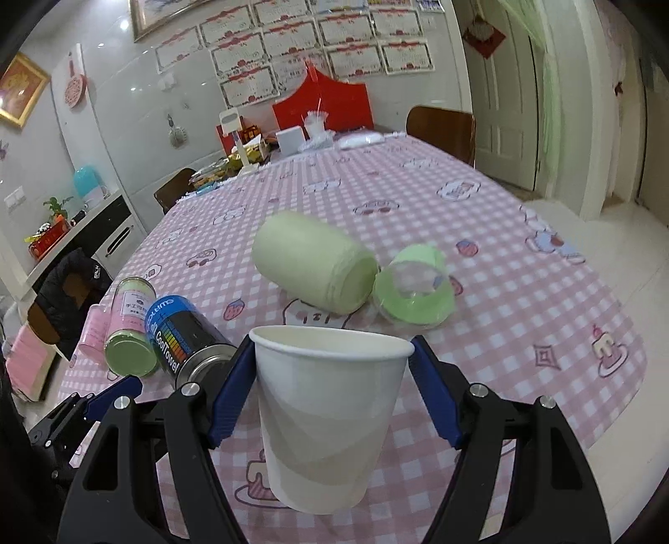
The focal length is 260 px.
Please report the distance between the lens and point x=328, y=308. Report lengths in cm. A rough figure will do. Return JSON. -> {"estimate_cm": 22}
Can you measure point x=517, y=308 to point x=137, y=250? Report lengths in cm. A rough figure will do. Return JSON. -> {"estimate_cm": 76}
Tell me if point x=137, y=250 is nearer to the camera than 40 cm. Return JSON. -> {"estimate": false}
